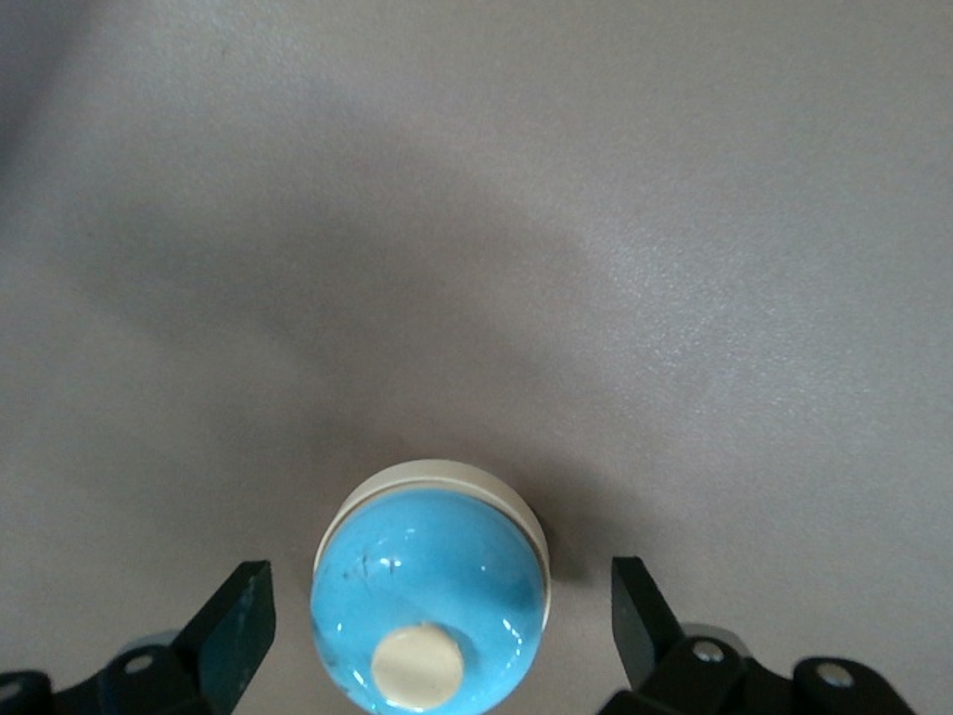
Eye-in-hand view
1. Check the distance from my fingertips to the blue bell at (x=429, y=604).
1.6 inches.
